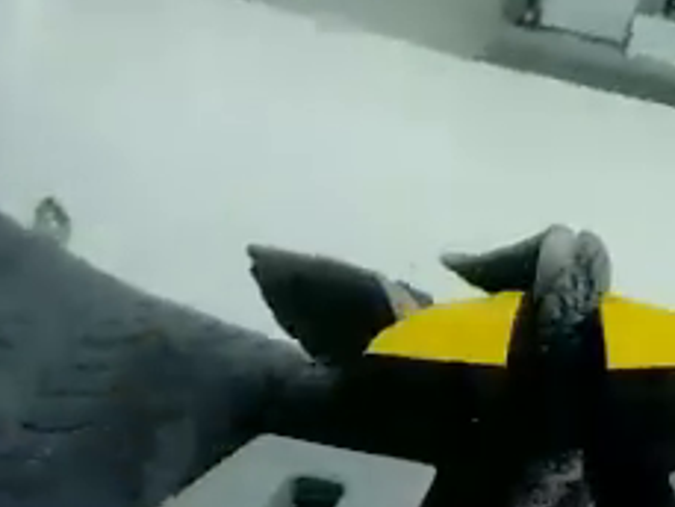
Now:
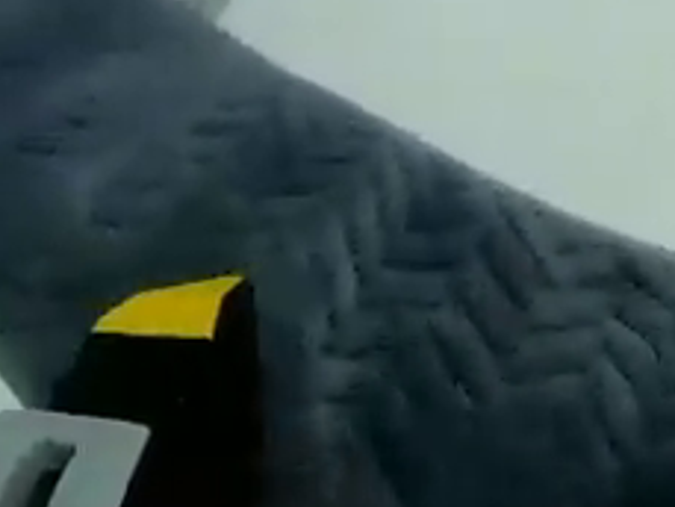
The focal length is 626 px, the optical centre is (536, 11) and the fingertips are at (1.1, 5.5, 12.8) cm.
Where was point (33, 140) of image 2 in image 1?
out of view
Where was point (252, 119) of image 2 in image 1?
[133, 332]
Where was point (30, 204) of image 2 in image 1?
out of view
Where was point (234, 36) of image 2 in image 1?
[89, 263]
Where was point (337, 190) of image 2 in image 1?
[225, 381]
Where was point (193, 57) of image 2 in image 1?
[58, 282]
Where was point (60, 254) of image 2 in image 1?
[4, 458]
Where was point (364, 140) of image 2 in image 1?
[231, 341]
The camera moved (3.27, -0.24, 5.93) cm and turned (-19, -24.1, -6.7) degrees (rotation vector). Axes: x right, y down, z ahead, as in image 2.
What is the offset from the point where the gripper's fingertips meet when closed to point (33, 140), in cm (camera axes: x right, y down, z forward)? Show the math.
In image 1: out of view, so can't triangulate
Depth by eye ≈ 17.8 cm
Right of the camera ≈ -19.2 cm
Down from the camera ≈ 4.9 cm
Offset = (right, down, depth) - fingertips = (-19.2, 4.9, 17.8) - (1.1, 5.5, 12.8) = (-20.3, -0.6, 5.0) cm
Between the fingers? no
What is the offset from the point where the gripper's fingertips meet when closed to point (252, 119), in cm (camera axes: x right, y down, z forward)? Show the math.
In image 1: (133, 332)
Lens distortion: too large to triangulate
Depth by eye ≈ 22.7 cm
Right of the camera ≈ -11.3 cm
Down from the camera ≈ 4.3 cm
Offset = (right, down, depth) - fingertips = (-11.3, 4.3, 22.7) - (1.1, 5.5, 12.8) = (-12.4, -1.2, 9.9) cm
Between the fingers? no
